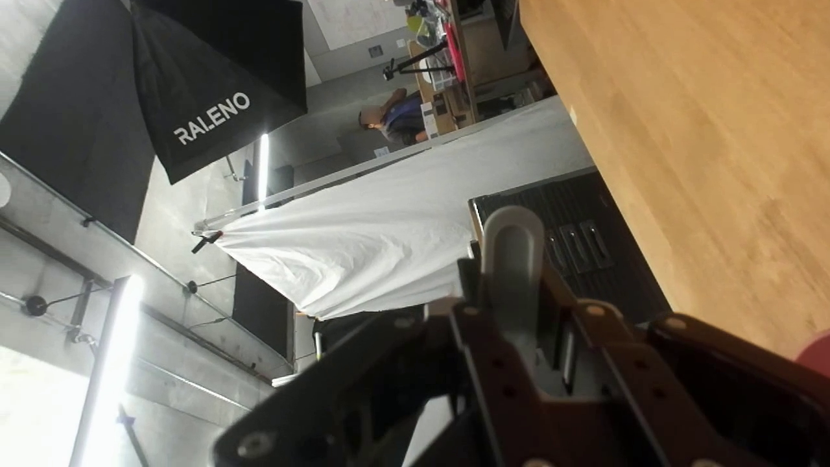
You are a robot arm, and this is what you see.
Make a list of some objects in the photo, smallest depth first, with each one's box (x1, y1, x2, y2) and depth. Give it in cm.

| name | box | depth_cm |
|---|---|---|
| black softbox light | [131, 0, 307, 183] | 97.0 |
| black panel | [562, 172, 670, 322] | 156.4 |
| black drawer cabinet | [472, 169, 670, 323] | 170.0 |
| tube light | [69, 276, 144, 467] | 199.6 |
| white fabric sheet | [216, 98, 593, 319] | 225.1 |
| black panel | [0, 0, 154, 243] | 276.5 |
| black tripod | [383, 40, 455, 80] | 301.2 |
| black panel | [233, 161, 294, 361] | 420.5 |

